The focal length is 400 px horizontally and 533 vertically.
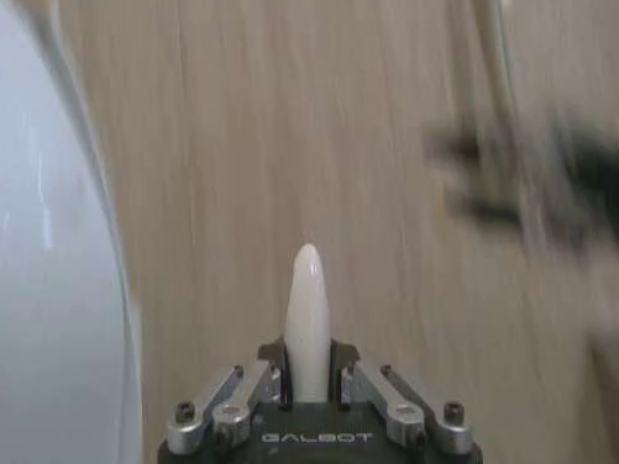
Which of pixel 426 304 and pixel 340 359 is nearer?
pixel 340 359

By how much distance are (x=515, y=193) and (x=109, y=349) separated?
0.398 metres

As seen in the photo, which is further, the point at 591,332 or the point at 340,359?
the point at 591,332

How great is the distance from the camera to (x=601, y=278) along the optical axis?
1.310 feet

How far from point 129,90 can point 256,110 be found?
0.202 m

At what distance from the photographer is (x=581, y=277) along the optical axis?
0.403m

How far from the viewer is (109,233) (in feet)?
0.790

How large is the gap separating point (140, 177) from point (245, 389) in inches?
18.16

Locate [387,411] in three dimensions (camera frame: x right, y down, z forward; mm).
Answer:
(24, 42, 126)

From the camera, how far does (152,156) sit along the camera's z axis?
53.9cm

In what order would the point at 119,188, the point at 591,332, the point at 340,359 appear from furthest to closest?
the point at 119,188 → the point at 591,332 → the point at 340,359

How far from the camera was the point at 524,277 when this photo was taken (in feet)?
1.357

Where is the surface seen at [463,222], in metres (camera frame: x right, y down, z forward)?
(0.166, -0.007, 0.435)

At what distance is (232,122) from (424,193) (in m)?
0.250

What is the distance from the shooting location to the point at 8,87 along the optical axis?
0.729ft

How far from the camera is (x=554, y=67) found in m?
0.437

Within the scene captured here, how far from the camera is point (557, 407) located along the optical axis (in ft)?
1.282

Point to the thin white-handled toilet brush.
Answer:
[305, 323]
